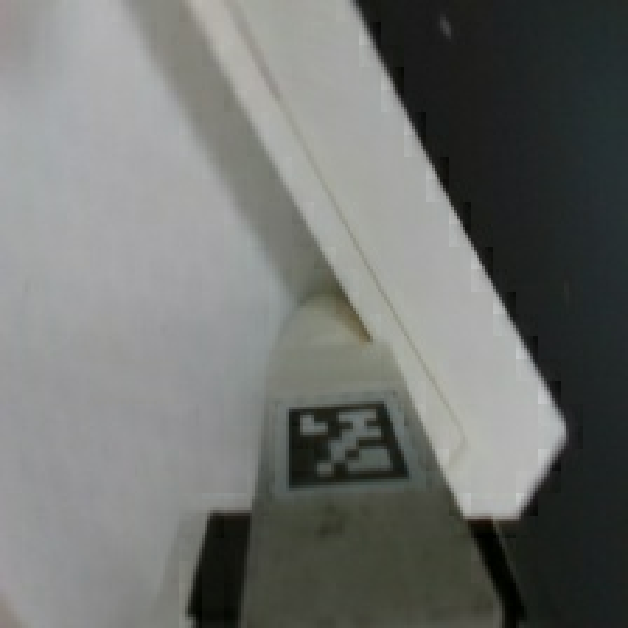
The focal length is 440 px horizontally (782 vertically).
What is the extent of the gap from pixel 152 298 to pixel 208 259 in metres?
0.019

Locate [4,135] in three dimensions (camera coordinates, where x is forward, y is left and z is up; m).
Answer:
(0.128, 0.091, 0.028)

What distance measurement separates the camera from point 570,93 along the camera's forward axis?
13.6 centimetres

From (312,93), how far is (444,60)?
50mm

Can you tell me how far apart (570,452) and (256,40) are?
12.8 cm

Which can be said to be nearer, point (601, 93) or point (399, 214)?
point (399, 214)

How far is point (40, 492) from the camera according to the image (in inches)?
5.66

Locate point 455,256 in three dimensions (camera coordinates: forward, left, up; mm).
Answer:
(111, -34, 7)

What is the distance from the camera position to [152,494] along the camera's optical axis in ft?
0.478

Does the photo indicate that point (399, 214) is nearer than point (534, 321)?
Yes

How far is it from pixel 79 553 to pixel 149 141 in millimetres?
81

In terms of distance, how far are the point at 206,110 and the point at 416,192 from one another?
6.3 cm

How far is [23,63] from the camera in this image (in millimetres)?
126

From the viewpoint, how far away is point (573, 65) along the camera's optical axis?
135 millimetres

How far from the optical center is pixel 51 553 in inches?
5.78

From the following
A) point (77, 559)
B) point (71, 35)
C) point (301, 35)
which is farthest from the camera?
point (77, 559)

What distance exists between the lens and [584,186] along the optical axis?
140 mm

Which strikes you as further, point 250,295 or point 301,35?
point 250,295

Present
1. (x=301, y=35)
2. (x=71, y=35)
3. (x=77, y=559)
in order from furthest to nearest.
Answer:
(x=77, y=559) > (x=71, y=35) > (x=301, y=35)

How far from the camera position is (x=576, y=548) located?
0.157m

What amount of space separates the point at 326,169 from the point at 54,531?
0.114 m

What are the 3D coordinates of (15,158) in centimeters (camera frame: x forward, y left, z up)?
(12.9, 8.8, 2.5)

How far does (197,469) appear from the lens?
0.476ft
